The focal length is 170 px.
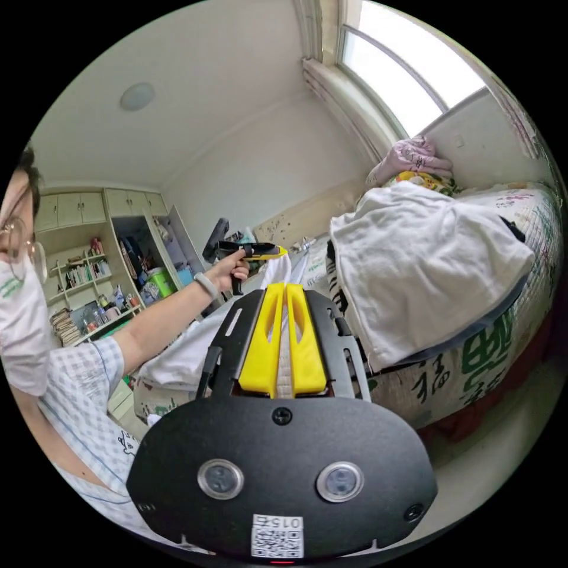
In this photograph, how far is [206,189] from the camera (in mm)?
3116

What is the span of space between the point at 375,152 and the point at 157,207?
4644 mm

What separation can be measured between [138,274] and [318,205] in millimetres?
3555

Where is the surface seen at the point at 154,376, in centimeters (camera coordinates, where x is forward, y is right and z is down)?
(39.1, -40.6, 28.0)

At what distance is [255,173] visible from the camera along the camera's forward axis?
2908 millimetres

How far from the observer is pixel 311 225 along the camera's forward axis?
2973 mm

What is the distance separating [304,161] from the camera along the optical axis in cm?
269.2

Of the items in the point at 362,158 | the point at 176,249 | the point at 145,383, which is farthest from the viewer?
the point at 176,249

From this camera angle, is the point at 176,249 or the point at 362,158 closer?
the point at 362,158

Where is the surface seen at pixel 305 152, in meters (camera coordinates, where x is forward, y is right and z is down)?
(2.624, 0.472, -2.674)

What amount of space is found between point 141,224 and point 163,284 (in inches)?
60.61

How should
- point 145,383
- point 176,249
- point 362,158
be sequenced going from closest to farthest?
1. point 145,383
2. point 362,158
3. point 176,249

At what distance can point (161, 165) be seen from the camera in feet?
8.237

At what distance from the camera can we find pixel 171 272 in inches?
112.93

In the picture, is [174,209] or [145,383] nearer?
[145,383]

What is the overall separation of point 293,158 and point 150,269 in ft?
12.109

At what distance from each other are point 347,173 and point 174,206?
386.2cm

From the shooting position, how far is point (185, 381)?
14.11 inches

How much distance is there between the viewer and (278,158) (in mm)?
2752

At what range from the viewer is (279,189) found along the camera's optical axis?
2.939 metres

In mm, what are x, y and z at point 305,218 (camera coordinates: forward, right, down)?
(2978, 443, -1319)

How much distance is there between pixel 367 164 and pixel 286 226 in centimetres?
208.9
